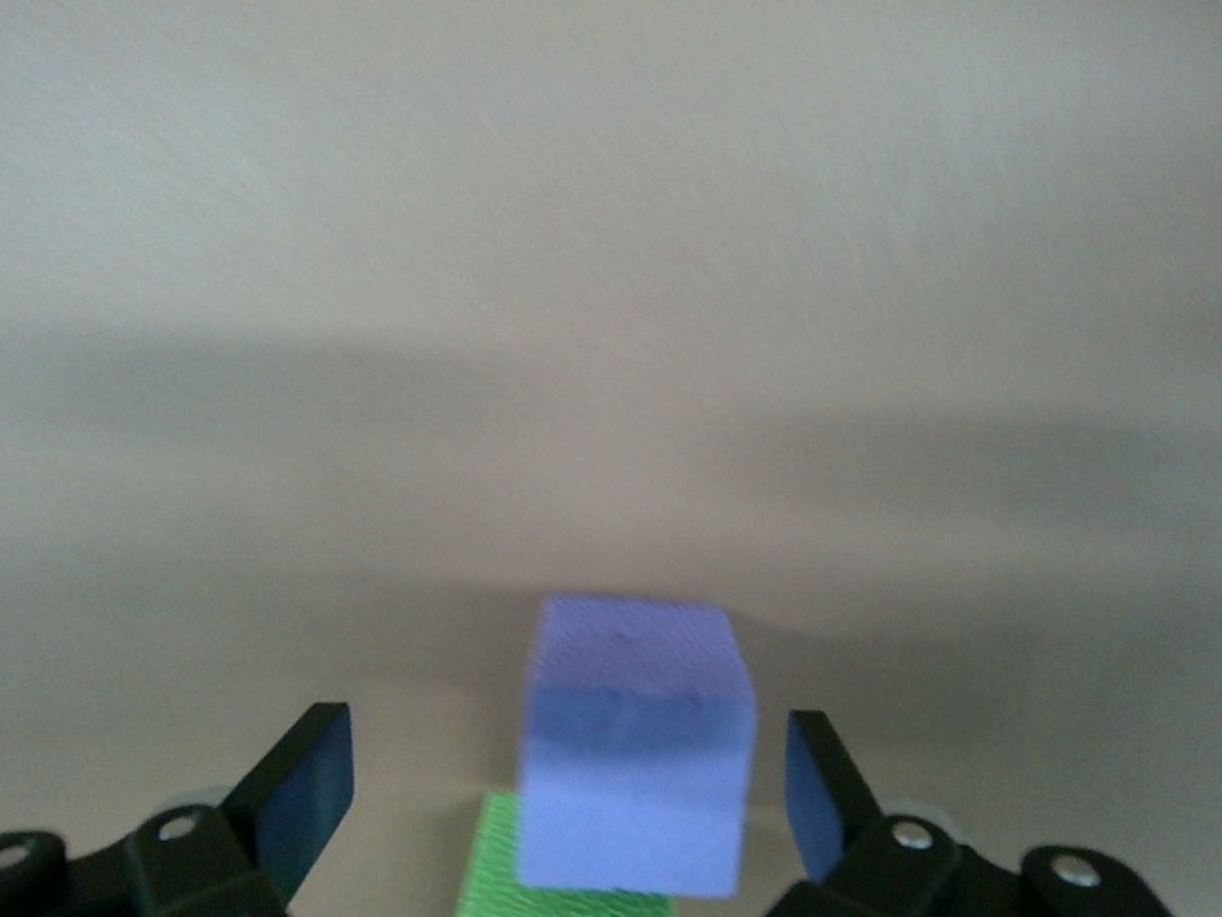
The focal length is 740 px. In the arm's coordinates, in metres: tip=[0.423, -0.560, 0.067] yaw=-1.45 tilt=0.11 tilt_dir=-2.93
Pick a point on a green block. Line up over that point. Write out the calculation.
Green block: pixel (499, 872)
Where the gripper would land: (574, 699)
Error right in the picture ≈ -0.029 m
Error up in the picture ≈ -0.078 m
Picture right, in the arm's axes = (cos(yaw), sin(yaw)) = (cos(-1.45), sin(-1.45)) = (0.121, -0.993)
Picture up, in the arm's axes = (-sin(yaw), cos(yaw)) = (0.993, 0.121)
Move = error right * picture right + error up * picture up = -0.029 * (0.121, -0.993) + (-0.078) * (0.993, 0.121) = (-0.081, 0.019) m
Goal = tip + move = (0.423, -0.560) + (-0.081, 0.019) = (0.342, -0.541) m
Length of the move = sqrt((-0.081)^2 + 0.019^2) = 0.083 m
Lined up before moving (within 0.02 m)? 0.083 >= 0.02, so no
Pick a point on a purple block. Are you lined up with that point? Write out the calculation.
Purple block: pixel (631, 765)
Where the gripper would land: (574, 699)
Error right in the picture ≈ 0.013 m
Error up in the picture ≈ -0.018 m
Picture right, in the arm's axes = (cos(yaw), sin(yaw)) = (cos(-1.45), sin(-1.45)) = (0.121, -0.993)
Picture up, in the arm's axes = (-sin(yaw), cos(yaw)) = (0.993, 0.121)
Move = error right * picture right + error up * picture up = 0.013 * (0.121, -0.993) + (-0.018) * (0.993, 0.121) = (-0.016, -0.015) m
Goal = tip + move = (0.423, -0.560) + (-0.016, -0.015) = (0.407, -0.575) m
Length of the move = sqrt((-0.016)^2 + (-0.015)^2) = 0.022 m
Lined up (within 0.02 m)? 0.022 >= 0.02, so no
